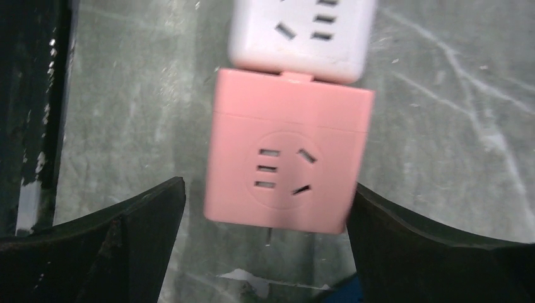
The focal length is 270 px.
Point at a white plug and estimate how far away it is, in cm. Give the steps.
Position in the image: (298, 36)
Edge pixels: (231, 25), (368, 43)
Apparent size = sqrt((368 - 231)^2 + (43 - 25)^2) = 138 px
Real size: about 5.4 cm
Distance = focal length * real size / apparent size = 270 * 5.4 / 138 = 10.6 cm
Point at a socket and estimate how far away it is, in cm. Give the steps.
Position in the image: (290, 121)
Edge pixels: (211, 142), (360, 159)
Apparent size = sqrt((360 - 211)^2 + (159 - 142)^2) = 150 px
Real size: about 5.7 cm
Distance = focal length * real size / apparent size = 270 * 5.7 / 150 = 10.3 cm
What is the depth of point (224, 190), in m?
0.104
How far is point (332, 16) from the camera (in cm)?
10.5
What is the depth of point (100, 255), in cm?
8.0
